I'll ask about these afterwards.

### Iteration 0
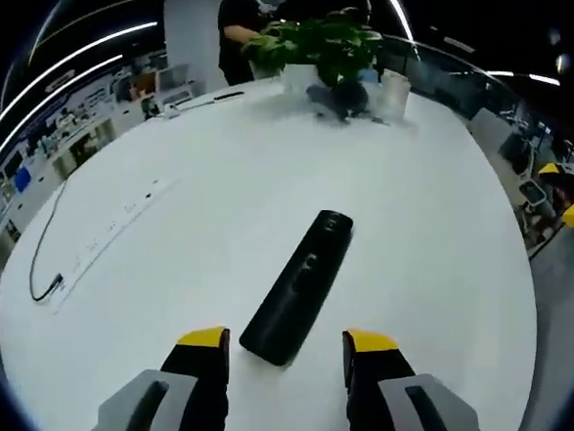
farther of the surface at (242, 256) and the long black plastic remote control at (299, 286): surface at (242, 256)

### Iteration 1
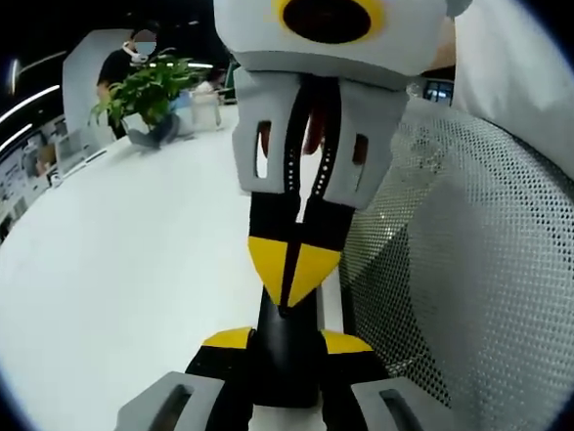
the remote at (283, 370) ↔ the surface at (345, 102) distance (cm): 14.1
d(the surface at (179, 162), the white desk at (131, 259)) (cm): 27.2
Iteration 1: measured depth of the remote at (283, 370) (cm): 9.0

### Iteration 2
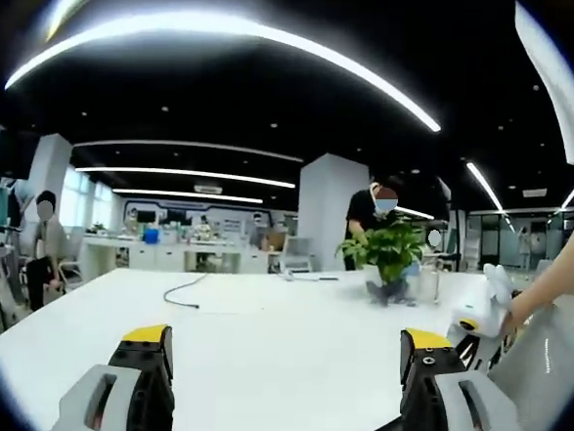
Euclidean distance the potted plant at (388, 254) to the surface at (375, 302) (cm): 19.2
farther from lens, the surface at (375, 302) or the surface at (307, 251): surface at (307, 251)
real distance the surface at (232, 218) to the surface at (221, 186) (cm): 87.9
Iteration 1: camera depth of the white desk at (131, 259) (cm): 17.2
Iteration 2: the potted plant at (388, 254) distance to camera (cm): 72.6
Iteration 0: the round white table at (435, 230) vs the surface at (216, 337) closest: surface at (216, 337)
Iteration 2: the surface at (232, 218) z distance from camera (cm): 497.6
